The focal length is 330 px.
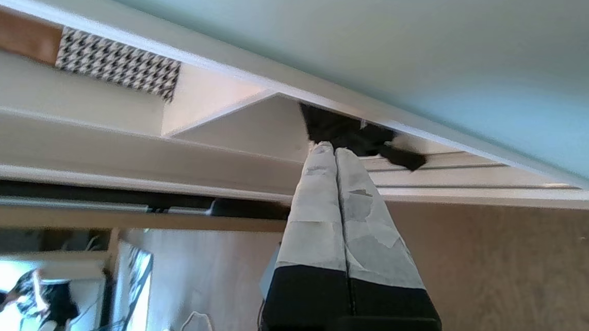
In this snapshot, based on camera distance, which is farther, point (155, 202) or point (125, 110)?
point (155, 202)

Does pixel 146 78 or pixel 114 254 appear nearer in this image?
pixel 146 78

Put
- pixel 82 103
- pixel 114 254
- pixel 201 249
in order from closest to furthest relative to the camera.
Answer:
pixel 82 103, pixel 201 249, pixel 114 254

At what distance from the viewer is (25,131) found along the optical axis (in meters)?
0.69

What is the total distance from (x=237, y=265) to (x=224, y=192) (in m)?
0.68

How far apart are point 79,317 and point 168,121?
3561 millimetres

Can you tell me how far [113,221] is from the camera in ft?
2.84

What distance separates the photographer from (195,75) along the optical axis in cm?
67.4

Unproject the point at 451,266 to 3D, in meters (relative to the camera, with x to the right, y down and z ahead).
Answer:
(0.363, 0.233, 0.744)

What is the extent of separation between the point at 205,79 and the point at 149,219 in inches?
19.58

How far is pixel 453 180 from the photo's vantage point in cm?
69.7

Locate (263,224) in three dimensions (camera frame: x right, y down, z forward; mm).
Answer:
(-104, 202, 1135)

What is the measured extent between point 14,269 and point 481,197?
14.632ft

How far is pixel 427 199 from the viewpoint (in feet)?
2.45

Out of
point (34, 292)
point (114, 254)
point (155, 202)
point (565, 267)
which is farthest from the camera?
point (114, 254)

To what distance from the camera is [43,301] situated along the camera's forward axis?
10.739 feet

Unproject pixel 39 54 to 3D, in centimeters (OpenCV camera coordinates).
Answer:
(-47.6, -20.8, 62.9)

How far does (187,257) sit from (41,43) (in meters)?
1.69

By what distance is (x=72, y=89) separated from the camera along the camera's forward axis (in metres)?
0.73

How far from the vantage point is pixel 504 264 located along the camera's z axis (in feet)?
2.16

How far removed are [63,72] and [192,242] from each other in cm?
151.1

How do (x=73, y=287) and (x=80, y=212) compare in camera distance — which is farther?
(x=73, y=287)

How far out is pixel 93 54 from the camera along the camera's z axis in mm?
678
